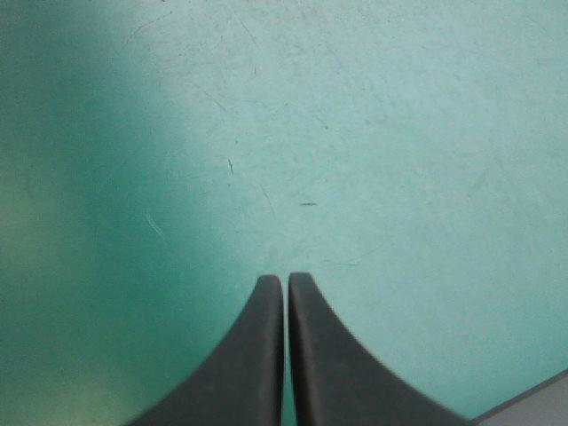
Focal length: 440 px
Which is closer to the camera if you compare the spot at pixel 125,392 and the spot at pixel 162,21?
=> spot at pixel 125,392
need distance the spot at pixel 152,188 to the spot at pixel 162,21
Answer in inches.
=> 5
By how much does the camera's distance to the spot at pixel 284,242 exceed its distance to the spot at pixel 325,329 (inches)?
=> 6
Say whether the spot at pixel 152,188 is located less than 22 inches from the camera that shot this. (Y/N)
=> Y.
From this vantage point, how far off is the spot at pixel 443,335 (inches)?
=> 8
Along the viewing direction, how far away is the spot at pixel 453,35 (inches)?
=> 11
